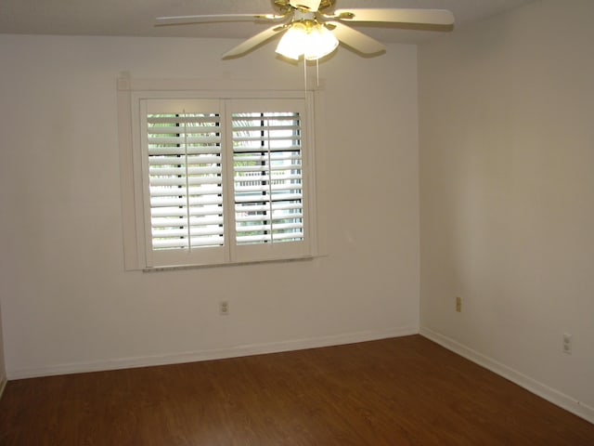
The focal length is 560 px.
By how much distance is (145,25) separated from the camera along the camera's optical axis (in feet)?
12.1

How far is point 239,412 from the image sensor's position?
339 centimetres

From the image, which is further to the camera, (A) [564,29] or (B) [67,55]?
(B) [67,55]

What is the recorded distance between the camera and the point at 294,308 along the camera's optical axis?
4.47m

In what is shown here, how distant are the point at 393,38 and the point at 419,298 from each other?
84.7 inches

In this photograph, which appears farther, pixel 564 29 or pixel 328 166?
pixel 328 166

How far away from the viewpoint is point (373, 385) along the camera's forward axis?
3734 millimetres

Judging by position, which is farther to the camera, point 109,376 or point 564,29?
point 109,376

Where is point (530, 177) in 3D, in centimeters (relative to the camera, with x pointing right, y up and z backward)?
(145, 28, -346)

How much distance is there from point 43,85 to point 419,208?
9.96ft

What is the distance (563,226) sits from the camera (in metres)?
3.23

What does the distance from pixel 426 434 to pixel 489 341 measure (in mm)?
1138

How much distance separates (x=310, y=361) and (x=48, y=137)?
8.15 ft

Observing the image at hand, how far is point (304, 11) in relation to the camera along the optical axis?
2.21 meters

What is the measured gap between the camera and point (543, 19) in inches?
130

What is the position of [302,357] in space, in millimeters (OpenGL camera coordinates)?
(39, -1037, -4309)

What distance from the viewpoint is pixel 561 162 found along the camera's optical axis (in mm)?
3219

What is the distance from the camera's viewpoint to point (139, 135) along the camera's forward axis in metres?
4.02

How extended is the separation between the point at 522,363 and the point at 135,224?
2.83 m

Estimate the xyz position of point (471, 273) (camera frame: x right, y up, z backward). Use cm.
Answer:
(128, -37, -409)

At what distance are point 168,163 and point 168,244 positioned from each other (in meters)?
0.59
